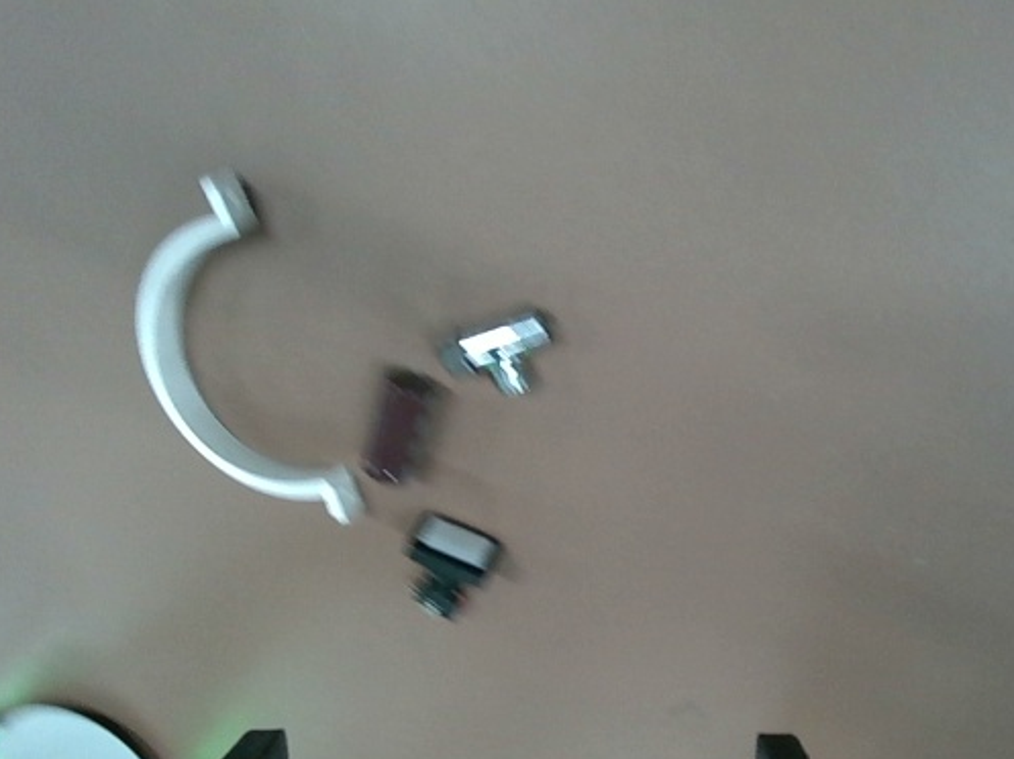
Question: If a pan meant to centre the white curved clamp @ [166, 349] went the right way but far too far, which edge of the view would the white curved clamp @ [166, 349] drift toward, left or right?
Answer: right

Question: Which side of the white curved clamp @ [166, 349] do I nudge, right or left, so it ends up closer to the middle of the image?
Answer: left

